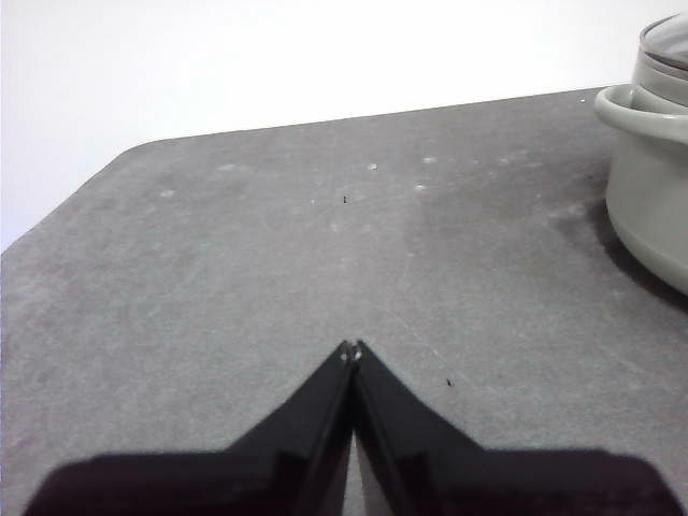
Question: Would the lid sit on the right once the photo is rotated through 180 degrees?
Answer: no

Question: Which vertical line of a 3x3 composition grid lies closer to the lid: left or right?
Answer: right

